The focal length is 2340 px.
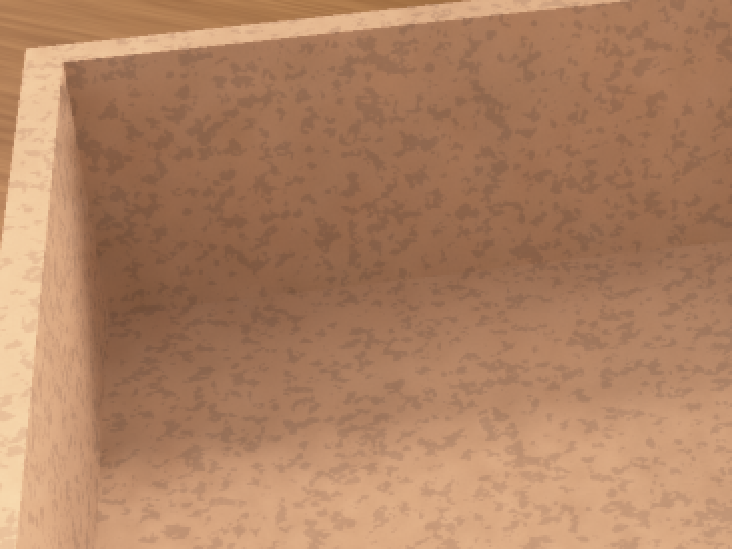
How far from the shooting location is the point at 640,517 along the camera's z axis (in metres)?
0.51

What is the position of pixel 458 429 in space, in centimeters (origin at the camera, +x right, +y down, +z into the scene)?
(2.1, 3.6, 54.2)

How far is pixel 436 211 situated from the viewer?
587 millimetres

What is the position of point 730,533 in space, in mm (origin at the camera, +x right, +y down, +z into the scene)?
(78, 56, 501)

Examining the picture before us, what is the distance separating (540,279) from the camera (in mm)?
591

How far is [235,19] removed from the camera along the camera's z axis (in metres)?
0.74

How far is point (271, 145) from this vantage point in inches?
22.58

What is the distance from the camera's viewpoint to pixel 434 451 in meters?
0.54

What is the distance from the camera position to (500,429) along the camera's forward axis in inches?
21.26

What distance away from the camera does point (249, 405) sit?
55.8 centimetres

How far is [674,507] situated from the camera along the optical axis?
1.674 feet
